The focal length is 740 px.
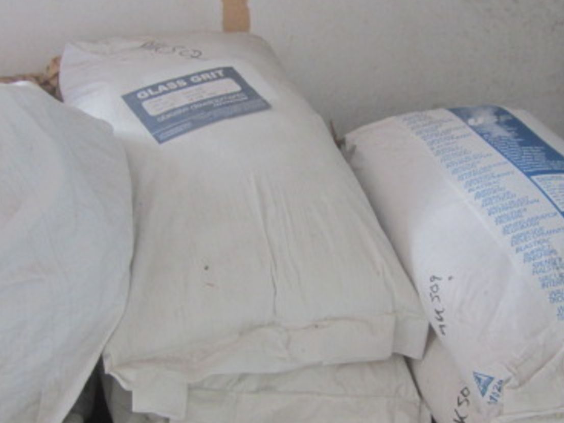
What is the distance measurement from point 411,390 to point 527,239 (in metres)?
0.20

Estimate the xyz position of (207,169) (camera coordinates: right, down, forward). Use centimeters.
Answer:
(-8, -4, 79)

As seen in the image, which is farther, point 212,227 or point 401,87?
point 401,87

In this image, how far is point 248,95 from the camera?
876 millimetres

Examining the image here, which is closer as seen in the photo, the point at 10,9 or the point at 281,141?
the point at 281,141

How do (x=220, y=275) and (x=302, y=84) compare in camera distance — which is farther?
(x=302, y=84)

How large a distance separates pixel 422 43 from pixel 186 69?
464 mm

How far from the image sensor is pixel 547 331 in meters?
0.66

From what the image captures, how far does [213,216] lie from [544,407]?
0.36 metres

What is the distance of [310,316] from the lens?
716 mm

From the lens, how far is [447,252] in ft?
2.48

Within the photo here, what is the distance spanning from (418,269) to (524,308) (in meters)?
0.13

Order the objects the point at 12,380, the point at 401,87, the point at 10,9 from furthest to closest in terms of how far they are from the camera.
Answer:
the point at 401,87 → the point at 10,9 → the point at 12,380

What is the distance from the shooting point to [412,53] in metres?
1.21

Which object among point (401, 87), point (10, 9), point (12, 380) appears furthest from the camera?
point (401, 87)

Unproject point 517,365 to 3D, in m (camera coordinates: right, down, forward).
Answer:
(0.21, 0.14, 0.65)

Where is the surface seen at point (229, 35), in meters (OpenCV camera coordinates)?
(-0.07, -0.24, 1.03)

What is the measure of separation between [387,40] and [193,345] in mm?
684

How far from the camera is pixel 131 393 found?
73 centimetres

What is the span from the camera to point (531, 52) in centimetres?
125

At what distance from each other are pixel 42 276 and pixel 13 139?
4.8 inches

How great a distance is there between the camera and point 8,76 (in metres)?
1.05

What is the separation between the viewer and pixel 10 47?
1.07 meters
